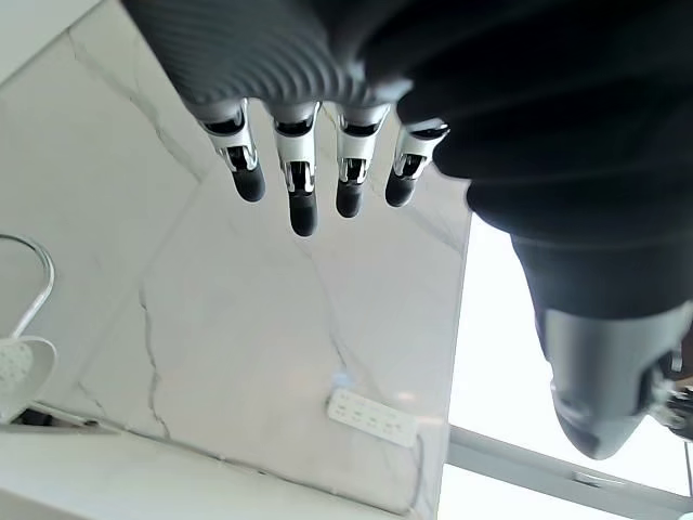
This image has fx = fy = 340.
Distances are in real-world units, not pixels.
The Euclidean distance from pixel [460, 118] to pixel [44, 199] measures 834 mm.
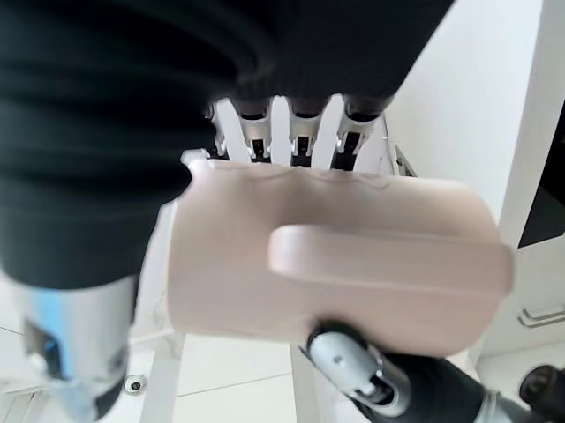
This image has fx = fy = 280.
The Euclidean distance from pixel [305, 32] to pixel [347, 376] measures 117 mm.
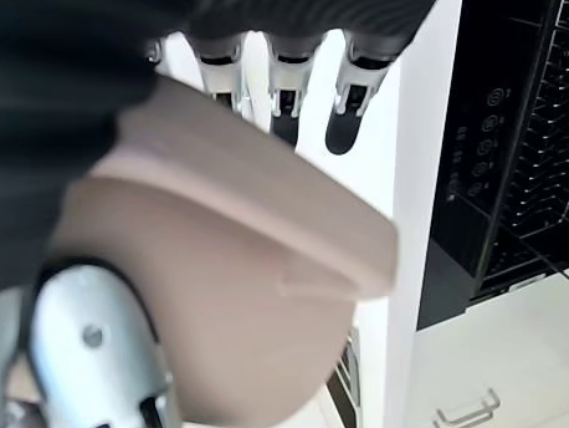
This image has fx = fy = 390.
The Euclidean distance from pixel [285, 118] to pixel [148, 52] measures 106 mm.
